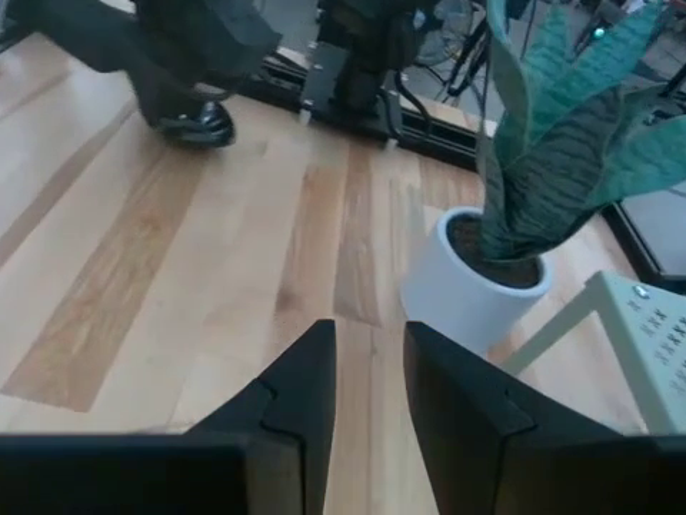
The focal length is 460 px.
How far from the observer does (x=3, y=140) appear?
0.37 metres

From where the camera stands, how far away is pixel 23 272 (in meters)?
0.29

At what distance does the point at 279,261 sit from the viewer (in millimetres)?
375

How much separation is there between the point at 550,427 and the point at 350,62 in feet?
1.71

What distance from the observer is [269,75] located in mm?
563

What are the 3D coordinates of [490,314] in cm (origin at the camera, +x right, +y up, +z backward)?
(10.5, -4.0, -33.5)

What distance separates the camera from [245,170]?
0.44m

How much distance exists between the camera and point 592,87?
28.1cm

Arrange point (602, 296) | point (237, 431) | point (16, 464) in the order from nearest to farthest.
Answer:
1. point (16, 464)
2. point (237, 431)
3. point (602, 296)

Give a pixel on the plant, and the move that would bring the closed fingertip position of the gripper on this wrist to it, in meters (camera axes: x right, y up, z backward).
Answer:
(555, 129), offset (0.098, 0.083, -0.123)

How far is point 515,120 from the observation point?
0.28m

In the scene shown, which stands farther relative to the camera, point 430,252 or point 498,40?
point 430,252

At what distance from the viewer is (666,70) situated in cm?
403.9

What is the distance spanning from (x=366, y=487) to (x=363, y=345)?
10.1 cm

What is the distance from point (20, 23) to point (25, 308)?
378mm

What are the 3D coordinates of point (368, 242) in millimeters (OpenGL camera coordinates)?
(22, 14, -428)

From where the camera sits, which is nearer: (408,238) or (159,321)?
(159,321)

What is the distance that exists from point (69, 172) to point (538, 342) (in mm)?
371
